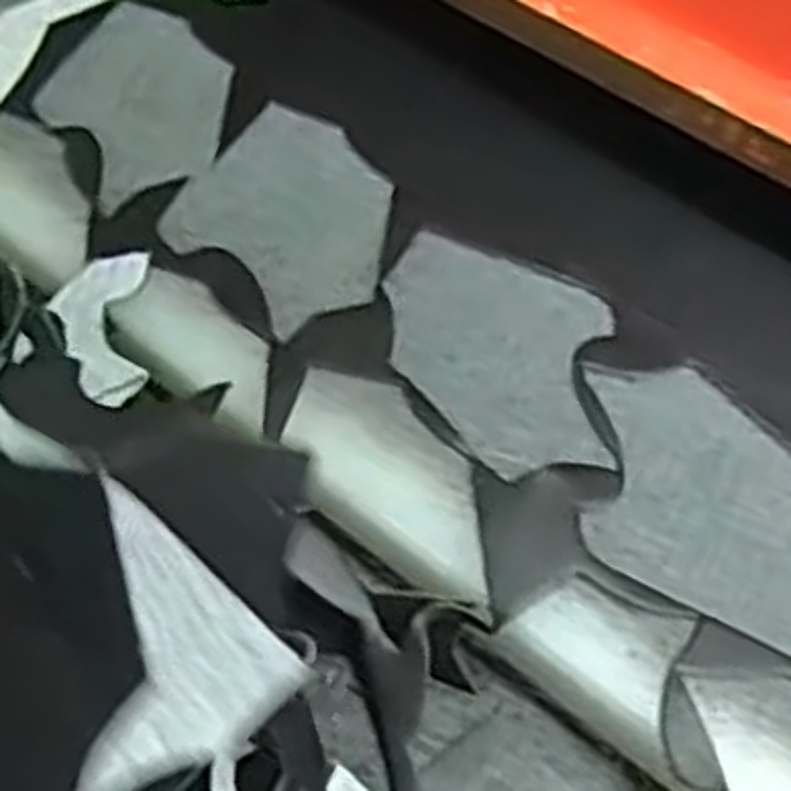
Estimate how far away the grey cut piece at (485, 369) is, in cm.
56.6
